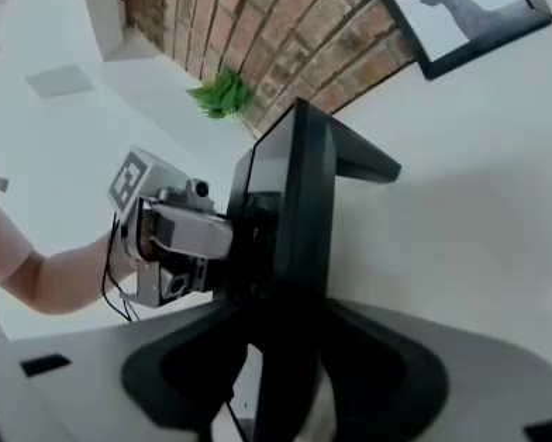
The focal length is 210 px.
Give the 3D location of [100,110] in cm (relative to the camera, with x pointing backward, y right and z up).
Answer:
(-56.9, -63.3, 37.3)

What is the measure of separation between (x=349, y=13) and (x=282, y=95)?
0.254 meters

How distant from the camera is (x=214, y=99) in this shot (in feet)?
1.526

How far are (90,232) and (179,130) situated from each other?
440 mm

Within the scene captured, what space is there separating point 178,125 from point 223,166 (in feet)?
0.608

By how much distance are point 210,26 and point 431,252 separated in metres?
0.586

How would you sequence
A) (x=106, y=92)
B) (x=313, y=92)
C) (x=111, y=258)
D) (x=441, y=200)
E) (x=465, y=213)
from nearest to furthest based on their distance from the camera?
(x=465, y=213) < (x=441, y=200) < (x=111, y=258) < (x=313, y=92) < (x=106, y=92)

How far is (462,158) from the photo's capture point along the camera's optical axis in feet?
0.419

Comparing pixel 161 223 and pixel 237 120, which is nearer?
pixel 161 223

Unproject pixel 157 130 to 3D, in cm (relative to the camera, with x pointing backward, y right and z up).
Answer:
(-55.1, -36.0, 26.3)

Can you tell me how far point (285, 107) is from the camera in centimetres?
48.9

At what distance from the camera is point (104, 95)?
0.539 meters

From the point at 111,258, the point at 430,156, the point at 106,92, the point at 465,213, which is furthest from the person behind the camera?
the point at 106,92

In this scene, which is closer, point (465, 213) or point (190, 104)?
point (465, 213)

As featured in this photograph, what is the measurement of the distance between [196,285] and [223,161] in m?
0.477

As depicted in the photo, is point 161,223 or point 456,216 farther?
point 161,223

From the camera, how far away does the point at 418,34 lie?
0.498 ft

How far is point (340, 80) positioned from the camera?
343mm

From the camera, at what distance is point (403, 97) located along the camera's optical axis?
228 mm

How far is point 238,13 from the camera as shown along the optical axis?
0.303 meters

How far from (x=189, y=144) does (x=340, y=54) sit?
1.536 ft

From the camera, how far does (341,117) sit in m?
0.395

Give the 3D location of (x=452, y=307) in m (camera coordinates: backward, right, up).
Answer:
(-0.103, 0.105, -0.056)
